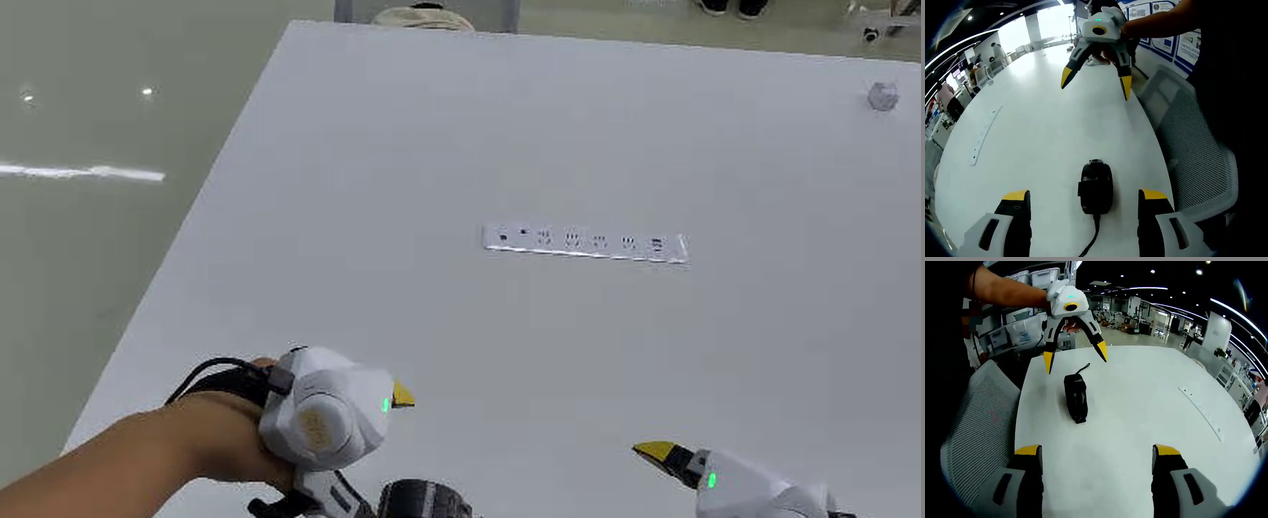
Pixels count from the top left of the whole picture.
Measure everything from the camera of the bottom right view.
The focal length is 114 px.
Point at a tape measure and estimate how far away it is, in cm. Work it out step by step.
Location: (1075, 396)
Opposite edges: (1064, 392), (1085, 393)
Size in the image = sqrt((1085 - 1064)^2 + (393 - 392)^2) = 21 px
Physical size: about 4.6 cm
Distance = focal length * physical size / size in the image = 114 * 4.6 / 21 = 25.0 cm
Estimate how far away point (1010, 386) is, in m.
0.295
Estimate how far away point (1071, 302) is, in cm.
15.5
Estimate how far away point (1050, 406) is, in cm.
28.7
